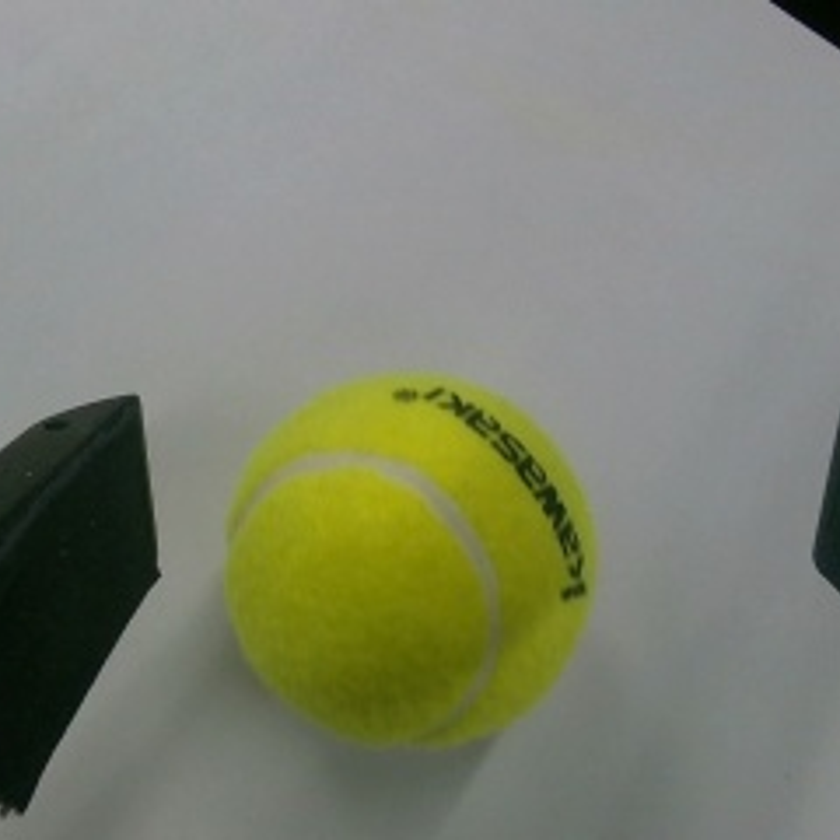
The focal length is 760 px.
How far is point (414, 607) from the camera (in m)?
0.109
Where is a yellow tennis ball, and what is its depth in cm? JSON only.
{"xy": [414, 561], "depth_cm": 11.0}
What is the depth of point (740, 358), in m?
0.227
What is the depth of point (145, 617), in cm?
15.6
